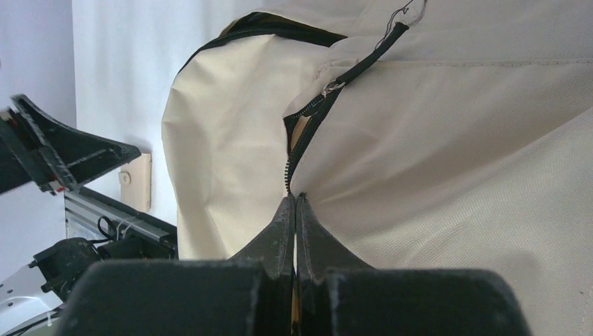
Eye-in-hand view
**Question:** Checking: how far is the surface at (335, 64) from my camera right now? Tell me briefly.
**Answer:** Maybe 215 mm.

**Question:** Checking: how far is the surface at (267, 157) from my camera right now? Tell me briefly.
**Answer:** Maybe 255 mm.

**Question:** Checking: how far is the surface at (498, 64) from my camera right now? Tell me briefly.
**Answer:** Maybe 183 mm.

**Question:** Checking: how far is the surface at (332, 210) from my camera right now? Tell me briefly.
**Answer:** Maybe 210 mm.

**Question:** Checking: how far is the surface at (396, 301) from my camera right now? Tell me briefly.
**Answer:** Maybe 31 mm.

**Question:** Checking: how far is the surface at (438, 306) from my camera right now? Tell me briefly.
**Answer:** Maybe 31 mm.

